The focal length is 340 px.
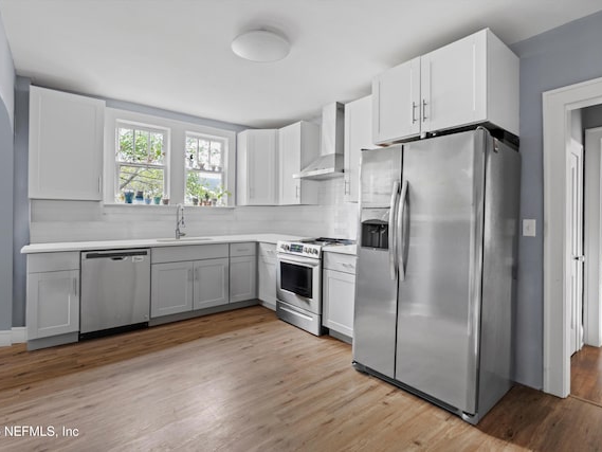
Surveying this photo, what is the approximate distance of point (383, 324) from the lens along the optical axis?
2.48 metres

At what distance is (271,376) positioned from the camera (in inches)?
101

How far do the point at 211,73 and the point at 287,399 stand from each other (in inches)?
114

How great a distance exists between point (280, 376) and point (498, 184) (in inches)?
81.1

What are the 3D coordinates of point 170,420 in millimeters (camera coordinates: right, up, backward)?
(-780, -1168, -2014)

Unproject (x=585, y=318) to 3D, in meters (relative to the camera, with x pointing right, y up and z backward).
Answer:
(2.75, -0.89, -3.26)

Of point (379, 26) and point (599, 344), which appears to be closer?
point (379, 26)

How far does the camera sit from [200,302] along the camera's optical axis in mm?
3973

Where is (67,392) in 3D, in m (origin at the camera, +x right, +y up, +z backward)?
(-1.62, -1.15, -2.32)

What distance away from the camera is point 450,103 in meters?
2.30

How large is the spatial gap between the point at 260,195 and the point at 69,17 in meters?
2.86

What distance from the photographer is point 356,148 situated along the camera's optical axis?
357 centimetres

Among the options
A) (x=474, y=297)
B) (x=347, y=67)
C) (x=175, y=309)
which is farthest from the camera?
(x=175, y=309)

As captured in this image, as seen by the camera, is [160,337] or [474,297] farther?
[160,337]

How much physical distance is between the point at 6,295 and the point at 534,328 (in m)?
4.59

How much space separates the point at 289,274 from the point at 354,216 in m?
1.08

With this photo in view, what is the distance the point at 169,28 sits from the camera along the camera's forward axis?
243cm

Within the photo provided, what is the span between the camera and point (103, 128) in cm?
361

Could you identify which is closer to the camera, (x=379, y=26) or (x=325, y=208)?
(x=379, y=26)

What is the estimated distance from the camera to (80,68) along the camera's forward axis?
10.2ft

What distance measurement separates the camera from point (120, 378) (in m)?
2.53

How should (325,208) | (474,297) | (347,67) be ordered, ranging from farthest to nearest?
(325,208) → (347,67) → (474,297)

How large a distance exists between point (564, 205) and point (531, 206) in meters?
0.20
